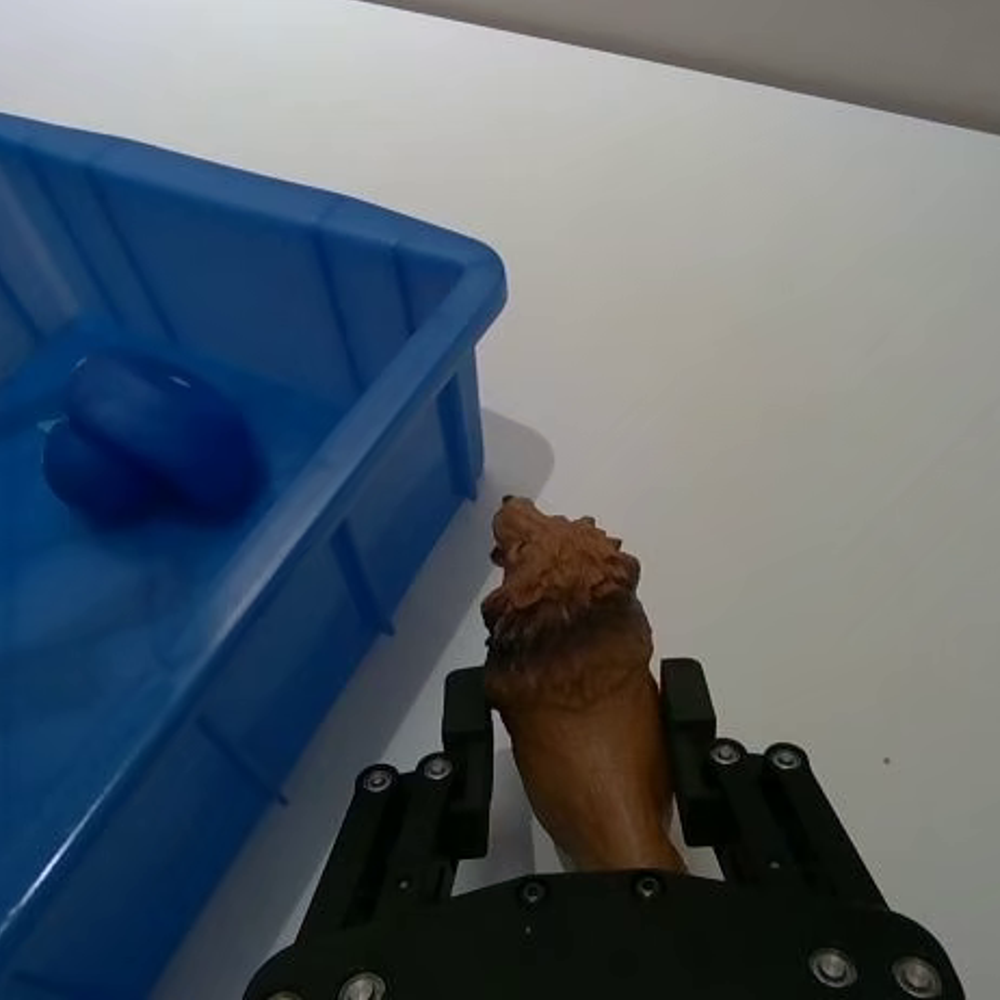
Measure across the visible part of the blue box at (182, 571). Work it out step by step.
Physical span ≈ 18.7 cm
Edges: (182, 156), (182, 931)
Span in pixels = 931 - 156 = 775 px
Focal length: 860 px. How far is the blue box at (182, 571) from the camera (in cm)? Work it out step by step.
Depth = focal length × physical span / span in pixels = 860 × 18.7 / 775 = 20.8 cm
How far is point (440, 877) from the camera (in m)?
0.13
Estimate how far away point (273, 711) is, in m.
0.17
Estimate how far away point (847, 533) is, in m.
0.24
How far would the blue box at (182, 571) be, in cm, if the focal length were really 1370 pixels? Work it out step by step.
Depth = focal length × physical span / span in pixels = 1370 × 18.7 / 775 = 33.1 cm
